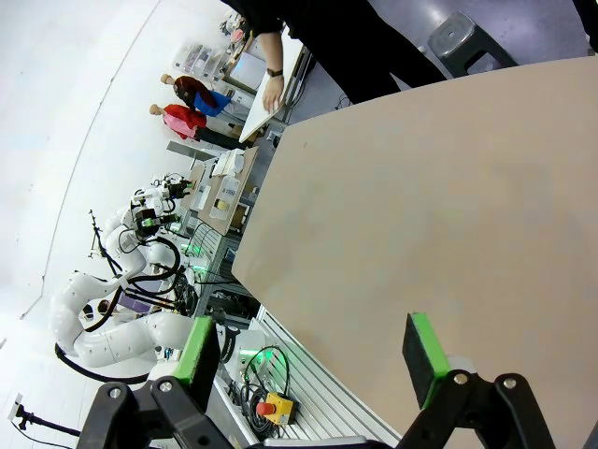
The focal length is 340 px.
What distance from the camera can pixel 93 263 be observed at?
164.69 inches

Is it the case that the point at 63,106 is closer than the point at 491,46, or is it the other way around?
the point at 491,46

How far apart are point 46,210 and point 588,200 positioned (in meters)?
5.133

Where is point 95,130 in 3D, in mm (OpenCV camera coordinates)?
(-2819, -1362, 3930)

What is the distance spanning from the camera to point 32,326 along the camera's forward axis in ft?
10.906

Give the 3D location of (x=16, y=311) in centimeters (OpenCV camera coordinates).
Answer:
(-396.1, 114.2, 341.5)

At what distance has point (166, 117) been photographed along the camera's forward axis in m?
4.430

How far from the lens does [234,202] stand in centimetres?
222.2

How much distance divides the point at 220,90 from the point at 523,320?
5.328 m

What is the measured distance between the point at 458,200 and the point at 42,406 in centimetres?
389.7

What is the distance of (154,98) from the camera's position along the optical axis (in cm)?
427.7

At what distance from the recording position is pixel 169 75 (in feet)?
13.863

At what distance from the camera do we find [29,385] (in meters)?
2.487

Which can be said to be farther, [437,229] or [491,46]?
[491,46]

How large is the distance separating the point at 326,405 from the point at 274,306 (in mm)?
289

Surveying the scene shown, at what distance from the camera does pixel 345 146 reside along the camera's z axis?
2.729ft

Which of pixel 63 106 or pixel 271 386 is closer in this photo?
pixel 271 386
